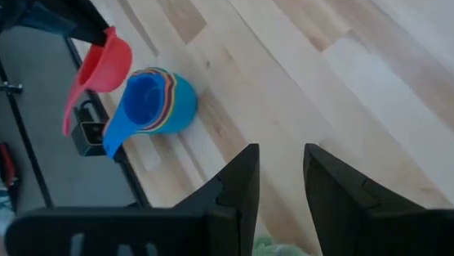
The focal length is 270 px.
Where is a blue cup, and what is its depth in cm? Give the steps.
Position in the image: (157, 105)
Edge pixels: (110, 119), (192, 87)
Size in the image = sqrt((192 - 110)**2 + (119 - 87)**2) = 88 px
Real size ~ 11.4 cm
Distance from the camera = focal length * real size / size in the image = 270 * 11.4 / 88 = 35.0 cm
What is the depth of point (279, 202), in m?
0.315
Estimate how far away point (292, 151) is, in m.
0.314
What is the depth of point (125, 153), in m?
0.420
